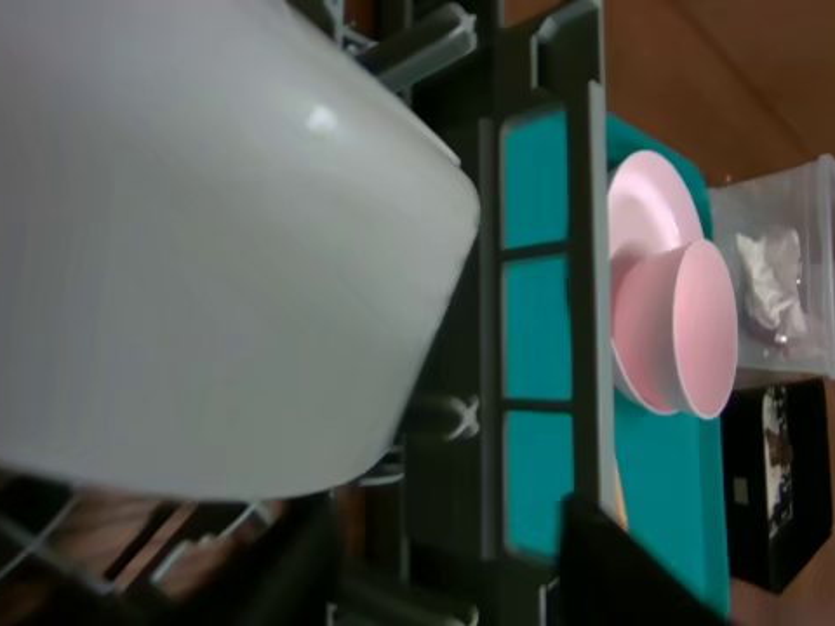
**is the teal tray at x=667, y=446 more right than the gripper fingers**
Yes

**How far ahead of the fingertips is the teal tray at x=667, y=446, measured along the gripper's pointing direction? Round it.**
Approx. 28 cm

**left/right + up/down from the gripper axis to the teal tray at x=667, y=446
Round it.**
17 cm right / 22 cm down

